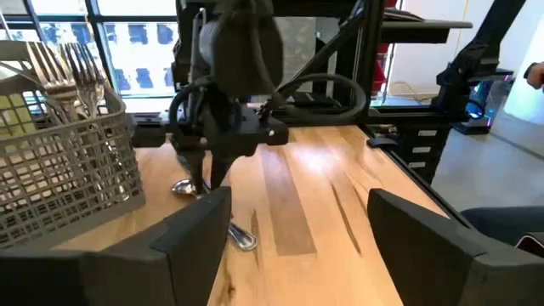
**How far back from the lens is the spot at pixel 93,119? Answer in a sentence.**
It's roughly 29.0 cm from the lens.

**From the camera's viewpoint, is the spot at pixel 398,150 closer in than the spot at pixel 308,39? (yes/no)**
yes

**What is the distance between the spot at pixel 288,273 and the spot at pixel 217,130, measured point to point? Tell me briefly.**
approx 16.2 cm

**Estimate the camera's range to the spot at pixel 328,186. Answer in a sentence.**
Its depth is about 42.0 cm.

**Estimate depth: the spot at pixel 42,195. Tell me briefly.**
About 28.8 cm.

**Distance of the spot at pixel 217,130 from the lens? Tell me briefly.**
Somewhere near 27.1 cm.

